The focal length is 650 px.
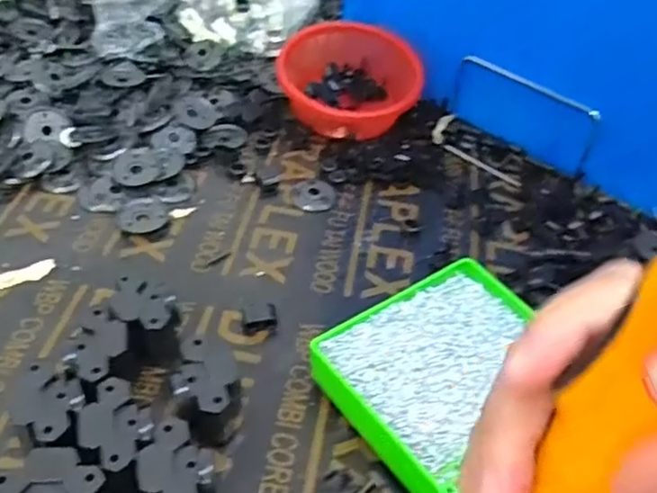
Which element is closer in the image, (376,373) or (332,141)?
(376,373)

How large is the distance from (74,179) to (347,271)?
261 mm

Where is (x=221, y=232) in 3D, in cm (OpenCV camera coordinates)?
(-8.9, -1.2, 54.3)

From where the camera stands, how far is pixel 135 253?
0.523 m

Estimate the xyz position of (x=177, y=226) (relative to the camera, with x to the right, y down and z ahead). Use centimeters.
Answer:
(-12.8, -1.7, 54.9)

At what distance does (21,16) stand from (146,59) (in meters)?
0.176

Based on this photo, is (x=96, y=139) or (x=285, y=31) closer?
(x=96, y=139)

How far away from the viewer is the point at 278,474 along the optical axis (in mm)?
395

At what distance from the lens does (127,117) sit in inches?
24.55

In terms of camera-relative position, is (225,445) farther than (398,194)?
No

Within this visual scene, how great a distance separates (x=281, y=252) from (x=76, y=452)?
23.3 centimetres

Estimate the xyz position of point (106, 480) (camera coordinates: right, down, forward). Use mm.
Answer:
(-118, 124, 343)

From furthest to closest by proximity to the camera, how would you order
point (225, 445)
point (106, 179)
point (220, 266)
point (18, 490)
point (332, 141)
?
1. point (332, 141)
2. point (106, 179)
3. point (220, 266)
4. point (225, 445)
5. point (18, 490)

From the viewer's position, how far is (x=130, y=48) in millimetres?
703

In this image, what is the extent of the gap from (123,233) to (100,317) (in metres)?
0.135

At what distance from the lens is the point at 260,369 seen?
1.476 feet

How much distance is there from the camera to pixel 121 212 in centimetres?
54.5

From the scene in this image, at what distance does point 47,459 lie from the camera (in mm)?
349

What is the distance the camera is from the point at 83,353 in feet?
1.323

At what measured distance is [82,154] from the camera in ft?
1.945

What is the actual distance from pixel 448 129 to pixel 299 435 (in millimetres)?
362

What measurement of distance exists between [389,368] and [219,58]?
43.8cm

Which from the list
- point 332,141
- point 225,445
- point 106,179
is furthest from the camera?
point 332,141
